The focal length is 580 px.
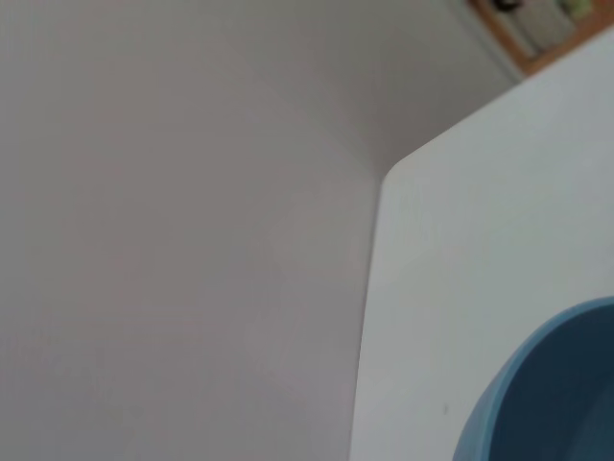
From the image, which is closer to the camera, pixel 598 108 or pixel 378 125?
pixel 598 108

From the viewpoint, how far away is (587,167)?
1.531 ft

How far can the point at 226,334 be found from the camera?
472 millimetres

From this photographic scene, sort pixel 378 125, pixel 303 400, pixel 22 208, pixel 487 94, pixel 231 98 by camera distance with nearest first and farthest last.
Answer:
pixel 22 208 → pixel 303 400 → pixel 231 98 → pixel 378 125 → pixel 487 94

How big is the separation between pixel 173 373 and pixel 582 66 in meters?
0.450

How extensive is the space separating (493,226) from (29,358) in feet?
1.242

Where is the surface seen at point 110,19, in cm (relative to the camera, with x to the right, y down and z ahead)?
(-17.3, -19.4, 53.7)

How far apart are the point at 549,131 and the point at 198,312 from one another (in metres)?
0.347

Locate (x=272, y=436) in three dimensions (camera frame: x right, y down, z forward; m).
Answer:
(-0.022, 0.158, 0.457)

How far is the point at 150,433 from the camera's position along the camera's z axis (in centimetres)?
39.3

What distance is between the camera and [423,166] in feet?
2.203

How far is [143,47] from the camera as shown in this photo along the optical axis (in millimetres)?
550

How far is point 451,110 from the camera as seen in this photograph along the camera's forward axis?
0.995 metres

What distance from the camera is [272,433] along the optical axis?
45.8cm

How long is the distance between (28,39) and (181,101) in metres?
0.139

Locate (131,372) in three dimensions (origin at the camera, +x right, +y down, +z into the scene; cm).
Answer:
(-11.6, 9.6, 40.4)

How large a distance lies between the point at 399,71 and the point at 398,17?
150 mm

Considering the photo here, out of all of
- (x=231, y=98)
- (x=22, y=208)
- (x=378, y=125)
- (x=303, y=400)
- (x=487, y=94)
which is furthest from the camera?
(x=487, y=94)

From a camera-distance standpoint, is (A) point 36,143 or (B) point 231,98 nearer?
(A) point 36,143

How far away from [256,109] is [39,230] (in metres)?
0.293

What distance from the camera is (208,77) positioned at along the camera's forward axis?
59.8 cm

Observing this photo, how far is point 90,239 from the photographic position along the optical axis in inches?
16.80

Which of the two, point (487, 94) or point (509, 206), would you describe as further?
point (487, 94)
